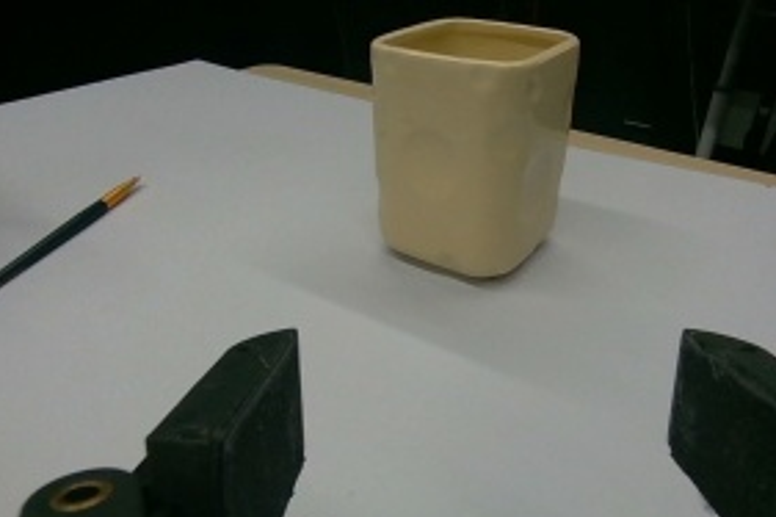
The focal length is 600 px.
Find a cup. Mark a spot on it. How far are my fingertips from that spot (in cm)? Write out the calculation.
Where the fingertips would meet: pixel (482, 366), depth ≈ 11.2 cm
Cup: pixel (473, 136), depth ≈ 26.7 cm
Forward = object depth − fingertip depth = 26.7 − 11.2 = 15.5 cm
Right of the fingertips ≈ 0.8 cm
Down from the fingertips ≈ -9.3 cm
Distance = √(forward² + right² + down²) = √(15.5² + 0.8² + (-9.3)²) = 18.1 cm
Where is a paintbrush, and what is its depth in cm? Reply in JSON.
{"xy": [45, 244], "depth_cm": 33.8}
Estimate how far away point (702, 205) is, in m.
0.397
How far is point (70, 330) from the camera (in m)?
0.282
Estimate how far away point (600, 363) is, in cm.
26.8
